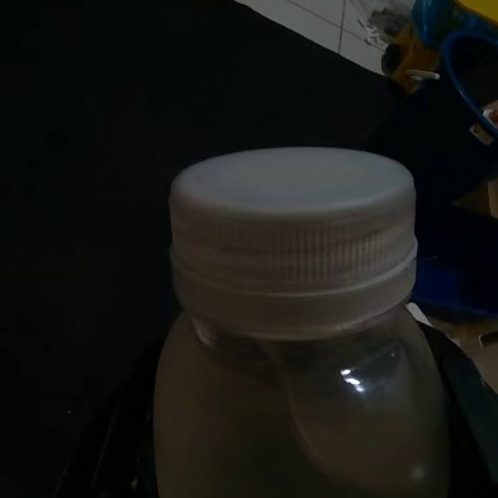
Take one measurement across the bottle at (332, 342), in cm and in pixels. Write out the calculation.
Real size ≈ 3.8 cm
Edges: (166, 342), (425, 342)
Apparent size = 425 − 166 = 259 px
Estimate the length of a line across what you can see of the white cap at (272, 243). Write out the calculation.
Real size ≈ 3.3 cm
Edges: (172, 246), (414, 240)
Apparent size = √((414 − 172)² + (246 − 240)²) = 242 px
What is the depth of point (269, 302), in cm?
6.2
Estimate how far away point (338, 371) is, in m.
0.064
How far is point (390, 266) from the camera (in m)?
0.066
